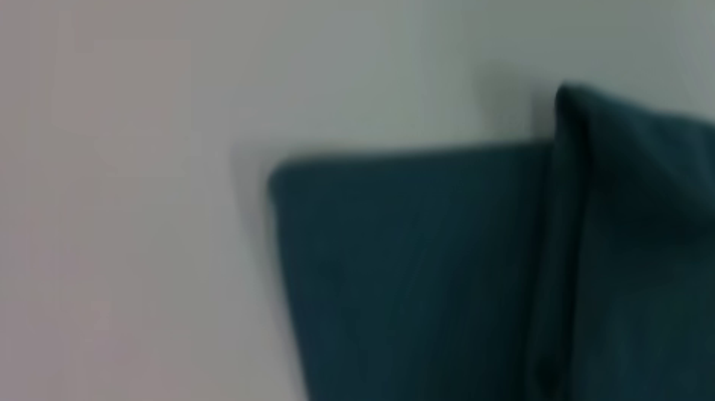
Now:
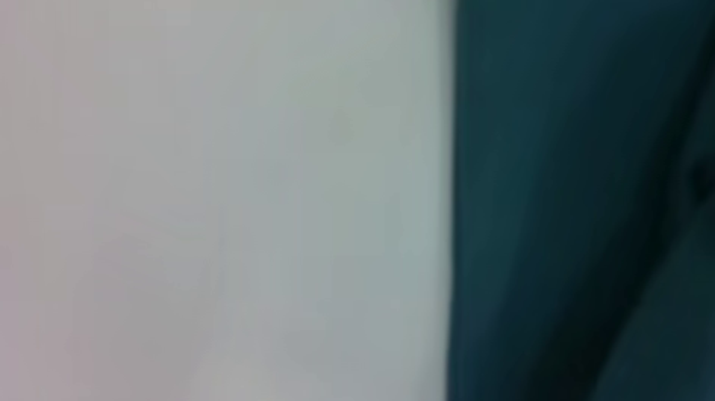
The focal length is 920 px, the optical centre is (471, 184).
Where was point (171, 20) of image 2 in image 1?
out of view
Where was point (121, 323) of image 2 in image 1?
out of view
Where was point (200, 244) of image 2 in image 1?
out of view
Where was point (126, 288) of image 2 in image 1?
out of view
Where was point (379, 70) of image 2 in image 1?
out of view
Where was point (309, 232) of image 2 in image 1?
out of view
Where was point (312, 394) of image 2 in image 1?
out of view
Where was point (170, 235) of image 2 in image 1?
out of view
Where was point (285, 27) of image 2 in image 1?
out of view
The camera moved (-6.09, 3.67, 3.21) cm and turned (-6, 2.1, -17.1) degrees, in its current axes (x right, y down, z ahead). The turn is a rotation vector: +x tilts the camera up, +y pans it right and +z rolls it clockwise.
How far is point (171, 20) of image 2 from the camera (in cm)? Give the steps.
Match in image 1: out of view, so can't triangulate
Estimated depth ≈ 18.8 cm
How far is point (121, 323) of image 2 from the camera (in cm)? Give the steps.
Match in image 1: out of view, so can't triangulate
Estimated depth ≈ 17.4 cm
